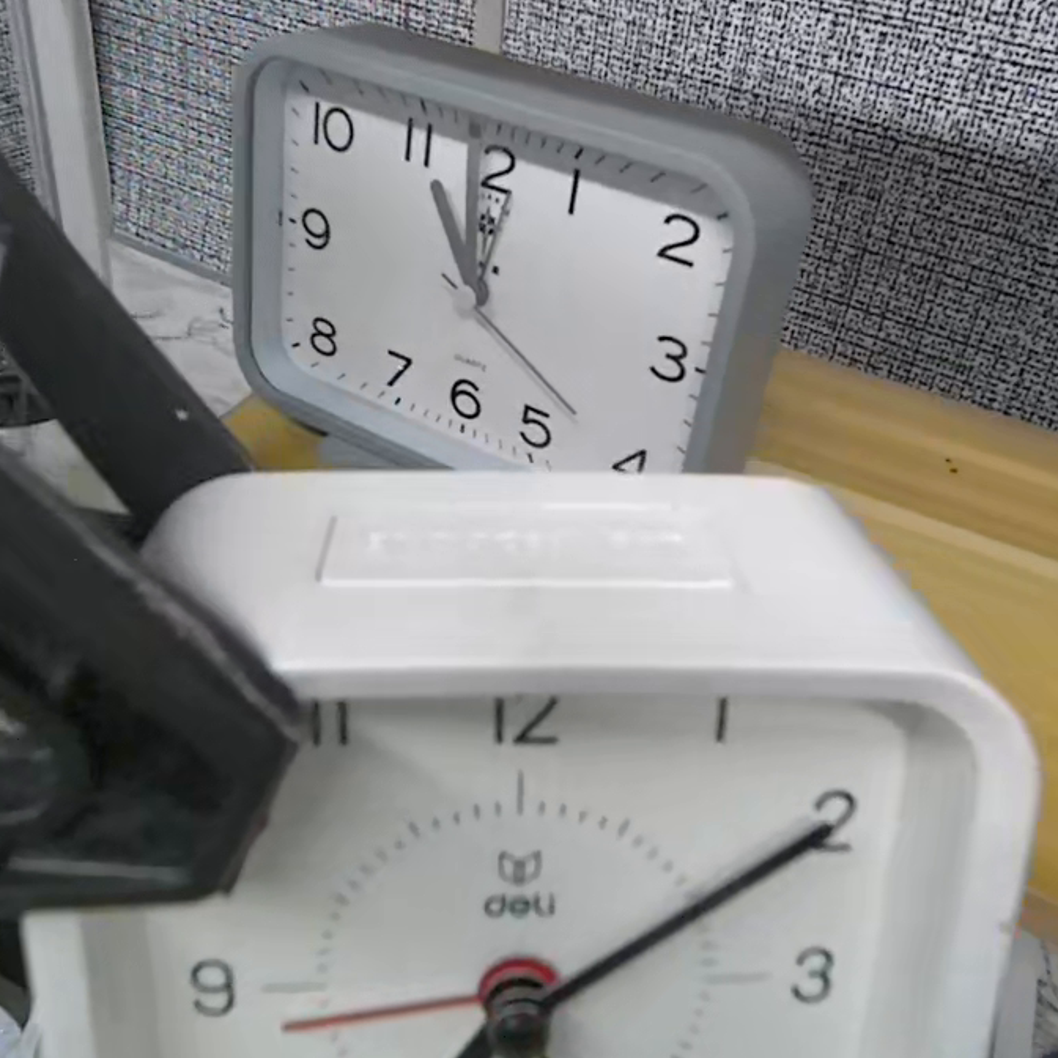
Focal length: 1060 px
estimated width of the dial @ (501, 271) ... 82 mm
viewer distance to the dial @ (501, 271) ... 272 mm
